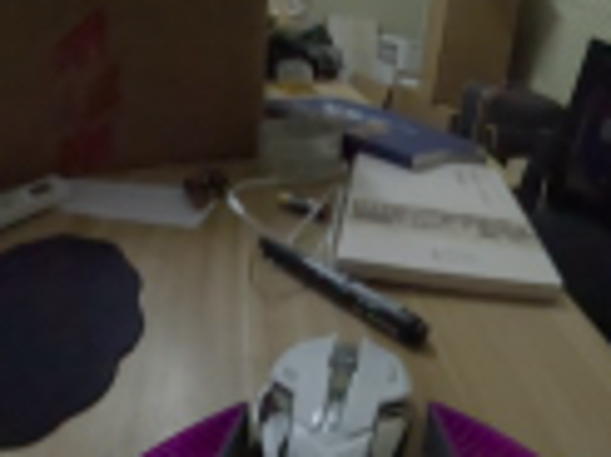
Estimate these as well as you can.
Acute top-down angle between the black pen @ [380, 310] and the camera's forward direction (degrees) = 46
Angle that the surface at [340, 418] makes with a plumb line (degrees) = 87
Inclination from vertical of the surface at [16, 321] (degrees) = 90
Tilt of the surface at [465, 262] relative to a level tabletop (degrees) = 1
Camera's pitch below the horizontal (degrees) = 29
